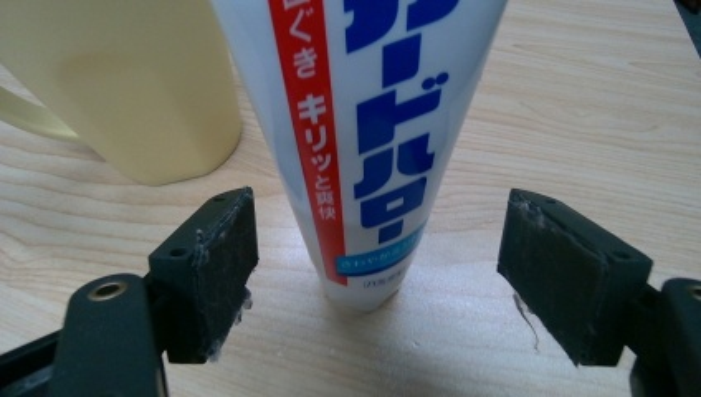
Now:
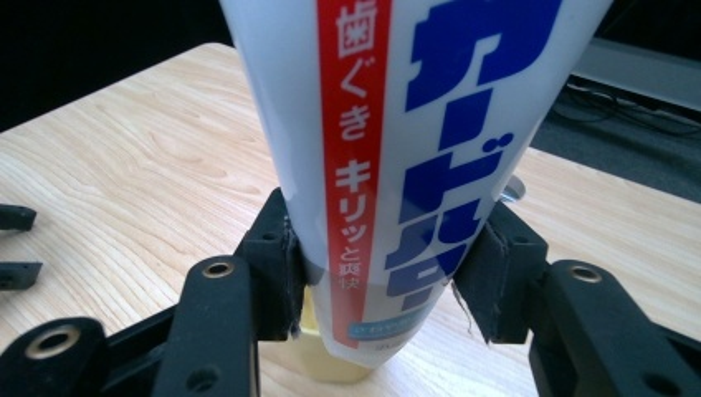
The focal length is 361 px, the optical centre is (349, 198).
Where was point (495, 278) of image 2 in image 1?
on the gripper
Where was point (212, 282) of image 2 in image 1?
on the gripper
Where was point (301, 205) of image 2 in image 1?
moved
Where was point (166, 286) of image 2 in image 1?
out of view
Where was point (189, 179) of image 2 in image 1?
out of view
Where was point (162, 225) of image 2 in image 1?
out of view
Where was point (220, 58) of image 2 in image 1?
out of view
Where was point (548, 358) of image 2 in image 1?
on the gripper
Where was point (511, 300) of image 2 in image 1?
on the gripper
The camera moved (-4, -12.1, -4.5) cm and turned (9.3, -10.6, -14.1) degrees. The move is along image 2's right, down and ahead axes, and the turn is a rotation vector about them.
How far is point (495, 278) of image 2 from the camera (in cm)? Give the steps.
Same point in image 1: it moves with the camera, so can't triangulate
Depth by eye ≈ 7.8 cm
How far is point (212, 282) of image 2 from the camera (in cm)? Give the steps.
Same point in image 1: it moves with the camera, so can't triangulate
Depth by eye ≈ 6.5 cm
